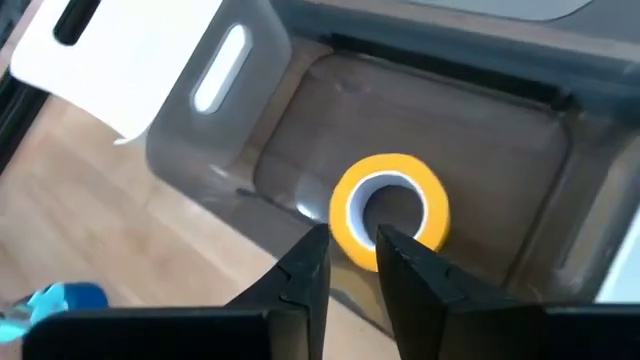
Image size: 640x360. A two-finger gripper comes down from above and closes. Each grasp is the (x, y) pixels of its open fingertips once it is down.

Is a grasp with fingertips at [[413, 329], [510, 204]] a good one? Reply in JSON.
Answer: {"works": false, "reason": "slips"}

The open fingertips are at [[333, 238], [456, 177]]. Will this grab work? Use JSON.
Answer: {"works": true}

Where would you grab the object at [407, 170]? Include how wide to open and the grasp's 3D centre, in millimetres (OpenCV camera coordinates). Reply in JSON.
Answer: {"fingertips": [[350, 272], [437, 159]], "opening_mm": 77, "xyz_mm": [36, 20, 176]}

